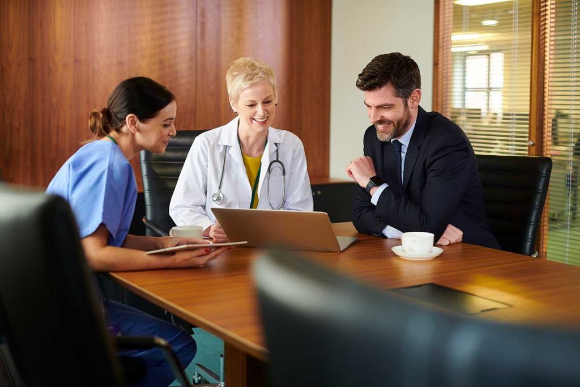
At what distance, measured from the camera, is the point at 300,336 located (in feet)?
1.93

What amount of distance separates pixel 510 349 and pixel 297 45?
16.4 ft

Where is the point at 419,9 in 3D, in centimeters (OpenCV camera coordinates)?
(92, -130, 471)

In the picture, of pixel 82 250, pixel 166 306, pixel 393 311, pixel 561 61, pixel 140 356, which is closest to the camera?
pixel 393 311

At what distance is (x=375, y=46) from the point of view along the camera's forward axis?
5020mm

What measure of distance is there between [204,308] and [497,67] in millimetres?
3408

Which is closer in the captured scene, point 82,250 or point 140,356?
point 82,250

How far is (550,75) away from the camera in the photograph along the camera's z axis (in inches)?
159

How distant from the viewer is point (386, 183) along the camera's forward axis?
8.16ft

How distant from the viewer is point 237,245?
219cm

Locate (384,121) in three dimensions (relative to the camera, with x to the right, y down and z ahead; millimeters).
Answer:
(368, -280, 2600)

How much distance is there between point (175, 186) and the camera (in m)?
3.19

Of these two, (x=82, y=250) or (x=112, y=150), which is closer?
(x=82, y=250)

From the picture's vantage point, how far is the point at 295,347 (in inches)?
23.7

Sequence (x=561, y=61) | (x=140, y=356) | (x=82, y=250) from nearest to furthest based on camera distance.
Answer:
(x=82, y=250) → (x=140, y=356) → (x=561, y=61)

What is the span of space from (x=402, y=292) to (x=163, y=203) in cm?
184

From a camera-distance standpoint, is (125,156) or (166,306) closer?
(166,306)

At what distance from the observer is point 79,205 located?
6.05 ft

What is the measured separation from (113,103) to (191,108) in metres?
2.72

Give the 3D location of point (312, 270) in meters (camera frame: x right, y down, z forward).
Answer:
(0.02, 0.07, 0.60)

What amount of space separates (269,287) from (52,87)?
4.01 metres

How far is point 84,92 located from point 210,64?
0.97m

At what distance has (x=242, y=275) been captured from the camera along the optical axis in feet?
6.00
